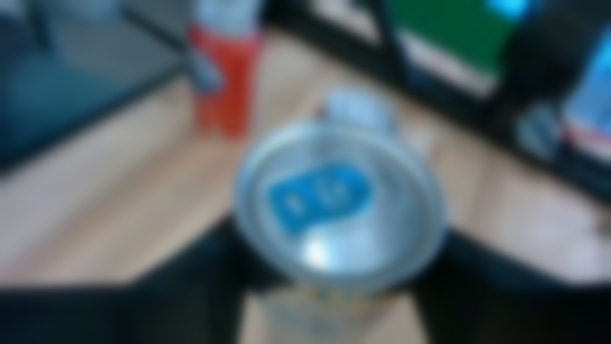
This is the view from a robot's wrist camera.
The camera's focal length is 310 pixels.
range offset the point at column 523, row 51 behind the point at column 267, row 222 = 27.4cm
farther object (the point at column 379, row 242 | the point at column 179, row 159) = the point at column 179, row 159
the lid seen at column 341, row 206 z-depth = 7.9cm
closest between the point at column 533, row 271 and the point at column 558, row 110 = the point at column 533, row 271
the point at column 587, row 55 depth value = 31.5cm
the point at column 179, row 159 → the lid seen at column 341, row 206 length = 27.1cm
